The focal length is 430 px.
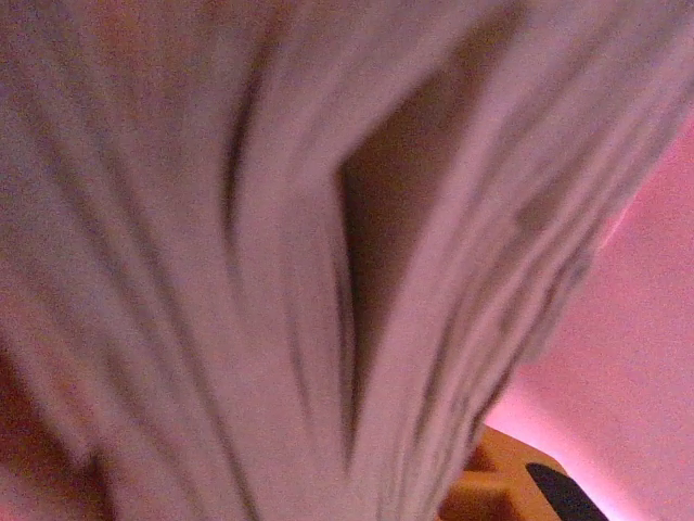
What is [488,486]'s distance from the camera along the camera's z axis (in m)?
0.06

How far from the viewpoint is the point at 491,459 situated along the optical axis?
6.2 centimetres

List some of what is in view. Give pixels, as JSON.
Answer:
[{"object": "book", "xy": [272, 272]}]

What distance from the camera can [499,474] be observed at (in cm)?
5.9

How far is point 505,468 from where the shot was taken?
61mm
